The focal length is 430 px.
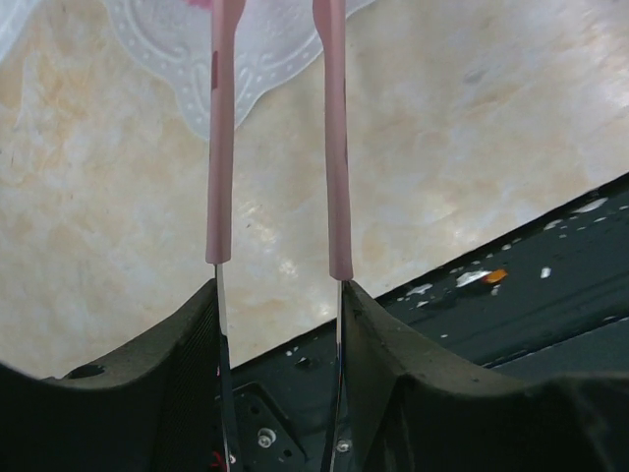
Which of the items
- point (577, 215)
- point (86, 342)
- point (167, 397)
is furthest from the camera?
point (86, 342)

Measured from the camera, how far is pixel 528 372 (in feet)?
0.812

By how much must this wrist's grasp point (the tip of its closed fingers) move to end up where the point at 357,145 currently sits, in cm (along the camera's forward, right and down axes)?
(8.2, 3.4, -6.8)

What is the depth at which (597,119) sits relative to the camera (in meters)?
0.207

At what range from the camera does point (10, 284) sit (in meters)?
0.315

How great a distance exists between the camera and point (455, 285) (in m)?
0.245

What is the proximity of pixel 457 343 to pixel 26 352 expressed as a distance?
0.337 meters

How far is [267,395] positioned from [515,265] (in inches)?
7.12

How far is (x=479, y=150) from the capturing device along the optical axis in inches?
8.71

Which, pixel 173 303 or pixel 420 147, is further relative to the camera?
pixel 173 303

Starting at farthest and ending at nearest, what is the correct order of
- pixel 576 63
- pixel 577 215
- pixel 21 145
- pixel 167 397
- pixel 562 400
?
pixel 21 145
pixel 577 215
pixel 576 63
pixel 167 397
pixel 562 400

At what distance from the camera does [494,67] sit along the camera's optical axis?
20.7 cm

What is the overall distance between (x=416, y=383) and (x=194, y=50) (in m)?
0.211

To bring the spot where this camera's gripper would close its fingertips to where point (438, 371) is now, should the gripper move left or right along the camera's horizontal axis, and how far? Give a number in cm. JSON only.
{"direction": "right", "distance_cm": 3.3}

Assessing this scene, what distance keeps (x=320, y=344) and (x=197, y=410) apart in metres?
0.185

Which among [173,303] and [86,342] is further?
[86,342]

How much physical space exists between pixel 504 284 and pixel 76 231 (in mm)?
277

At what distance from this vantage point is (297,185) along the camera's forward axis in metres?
0.245

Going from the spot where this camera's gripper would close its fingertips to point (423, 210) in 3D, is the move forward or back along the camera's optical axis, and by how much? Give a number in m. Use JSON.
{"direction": "forward", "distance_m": 0.087}

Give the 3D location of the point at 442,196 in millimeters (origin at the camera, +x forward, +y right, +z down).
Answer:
(232, 68, -21)

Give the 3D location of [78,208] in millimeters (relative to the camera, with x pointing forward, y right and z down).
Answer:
(279, -163, -19)

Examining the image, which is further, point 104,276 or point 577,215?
point 104,276

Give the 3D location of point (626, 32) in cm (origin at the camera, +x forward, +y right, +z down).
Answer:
(19.4, 13.5, -8.8)

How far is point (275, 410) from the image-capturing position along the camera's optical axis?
29.7cm

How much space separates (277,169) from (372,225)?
2.48 inches

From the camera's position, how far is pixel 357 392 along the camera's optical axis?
116 millimetres

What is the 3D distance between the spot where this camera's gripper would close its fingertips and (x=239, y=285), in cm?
13.2
